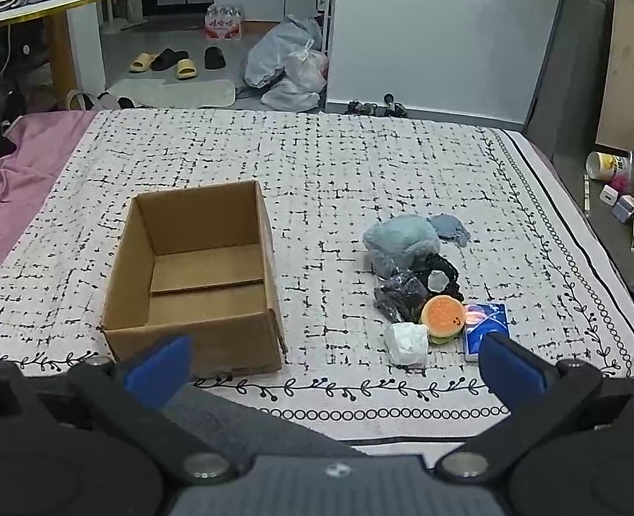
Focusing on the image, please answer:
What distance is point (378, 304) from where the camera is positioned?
1.686 feet

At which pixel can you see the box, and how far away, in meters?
(199, 272), 0.531 meters

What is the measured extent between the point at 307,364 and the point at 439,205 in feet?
1.18

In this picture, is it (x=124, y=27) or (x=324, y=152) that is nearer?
(x=324, y=152)

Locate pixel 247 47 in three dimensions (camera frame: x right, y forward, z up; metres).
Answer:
(-0.431, 2.436, 1.257)

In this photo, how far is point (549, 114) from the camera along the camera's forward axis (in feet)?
5.23

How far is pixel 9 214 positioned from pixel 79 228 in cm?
19.0

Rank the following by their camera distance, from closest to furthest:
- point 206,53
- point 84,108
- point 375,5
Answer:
point 84,108 → point 375,5 → point 206,53

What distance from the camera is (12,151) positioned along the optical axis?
29.71 inches

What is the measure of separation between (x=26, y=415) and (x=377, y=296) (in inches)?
17.86

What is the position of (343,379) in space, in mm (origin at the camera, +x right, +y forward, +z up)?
(26, 441, -124)

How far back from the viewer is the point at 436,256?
1.718 ft

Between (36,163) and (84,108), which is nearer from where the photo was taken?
(36,163)

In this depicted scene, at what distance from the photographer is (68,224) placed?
0.59 meters

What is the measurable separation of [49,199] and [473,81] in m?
1.68

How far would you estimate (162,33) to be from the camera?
269.4 cm

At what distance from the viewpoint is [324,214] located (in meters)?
0.64

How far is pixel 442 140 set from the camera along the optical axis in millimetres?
826
